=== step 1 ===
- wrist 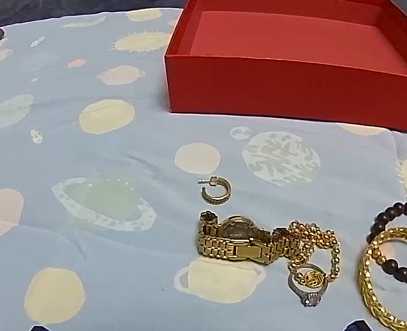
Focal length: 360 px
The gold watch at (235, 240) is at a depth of 7.1 in.
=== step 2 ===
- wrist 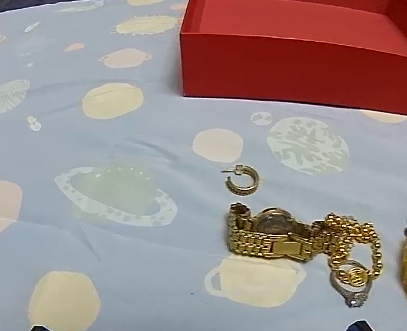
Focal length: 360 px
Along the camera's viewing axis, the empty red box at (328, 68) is 9.0 in out.
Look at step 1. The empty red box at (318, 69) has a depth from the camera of 9.4 in.
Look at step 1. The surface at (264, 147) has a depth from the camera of 9.8 in.
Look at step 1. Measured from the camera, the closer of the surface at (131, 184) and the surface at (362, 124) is the surface at (131, 184).
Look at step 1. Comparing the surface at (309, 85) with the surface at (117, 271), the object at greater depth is the surface at (309, 85).
